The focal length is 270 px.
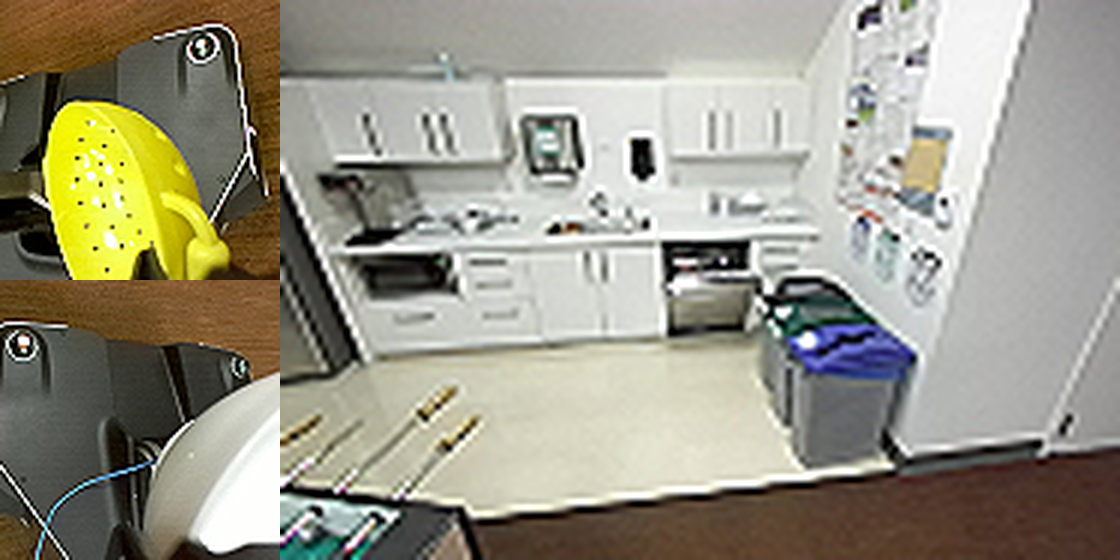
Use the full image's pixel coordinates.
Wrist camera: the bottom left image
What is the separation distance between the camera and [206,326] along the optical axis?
985mm

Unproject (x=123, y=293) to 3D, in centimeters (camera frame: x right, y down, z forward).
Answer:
(-5.1, -38.4, 82.0)

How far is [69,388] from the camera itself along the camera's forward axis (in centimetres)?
48.3

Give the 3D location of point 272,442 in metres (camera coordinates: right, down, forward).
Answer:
(0.073, 0.013, 0.164)

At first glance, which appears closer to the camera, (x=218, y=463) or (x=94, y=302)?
(x=218, y=463)

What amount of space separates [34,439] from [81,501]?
13.0 cm

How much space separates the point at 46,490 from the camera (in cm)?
41.1

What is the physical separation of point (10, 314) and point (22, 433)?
360mm

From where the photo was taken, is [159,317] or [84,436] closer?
[84,436]

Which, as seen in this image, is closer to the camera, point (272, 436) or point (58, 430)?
point (272, 436)

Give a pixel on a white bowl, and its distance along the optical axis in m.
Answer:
(266, 465), 0.164 m

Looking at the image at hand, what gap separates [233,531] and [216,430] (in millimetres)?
56

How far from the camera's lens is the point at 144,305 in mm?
845

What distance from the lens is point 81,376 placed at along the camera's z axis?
1.645 ft

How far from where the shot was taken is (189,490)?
15.7 centimetres

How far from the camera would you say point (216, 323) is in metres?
1.009

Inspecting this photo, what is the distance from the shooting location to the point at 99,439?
47.8cm

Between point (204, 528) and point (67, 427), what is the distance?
354 millimetres
